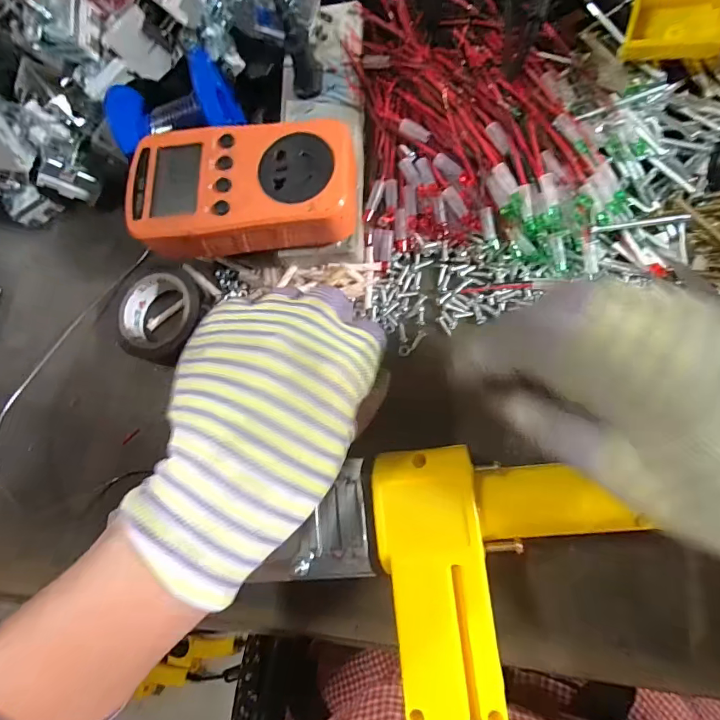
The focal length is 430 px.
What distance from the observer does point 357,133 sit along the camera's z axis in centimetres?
26.8

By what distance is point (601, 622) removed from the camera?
0.227 m

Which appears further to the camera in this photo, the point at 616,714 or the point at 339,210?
the point at 616,714

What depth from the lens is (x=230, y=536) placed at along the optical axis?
16.4 centimetres

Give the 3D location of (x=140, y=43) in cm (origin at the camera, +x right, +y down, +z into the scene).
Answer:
(-14.0, -20.1, 27.1)

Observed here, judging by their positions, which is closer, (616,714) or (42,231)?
(616,714)

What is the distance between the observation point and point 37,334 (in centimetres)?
30.8

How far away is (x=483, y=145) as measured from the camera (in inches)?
9.81

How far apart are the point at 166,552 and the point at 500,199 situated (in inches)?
9.46

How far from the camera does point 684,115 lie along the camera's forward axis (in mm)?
259

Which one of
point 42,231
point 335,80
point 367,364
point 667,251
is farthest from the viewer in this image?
point 42,231

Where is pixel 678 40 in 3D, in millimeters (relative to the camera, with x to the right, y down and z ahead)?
(175, -175, 235)

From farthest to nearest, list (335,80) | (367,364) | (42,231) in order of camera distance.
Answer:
(42,231)
(335,80)
(367,364)

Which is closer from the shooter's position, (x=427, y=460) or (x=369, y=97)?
(x=427, y=460)

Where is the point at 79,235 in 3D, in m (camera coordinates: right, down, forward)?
(-0.208, -0.092, 0.318)

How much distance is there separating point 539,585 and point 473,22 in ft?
1.101

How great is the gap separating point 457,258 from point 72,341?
0.267 m

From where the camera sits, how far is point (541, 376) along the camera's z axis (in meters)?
0.148

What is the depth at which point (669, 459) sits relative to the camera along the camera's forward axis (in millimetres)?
133

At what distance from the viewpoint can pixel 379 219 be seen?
267mm

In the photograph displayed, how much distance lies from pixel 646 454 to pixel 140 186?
0.273 metres

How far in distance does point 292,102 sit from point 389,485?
0.249 m

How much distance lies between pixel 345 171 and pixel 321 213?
0.026m
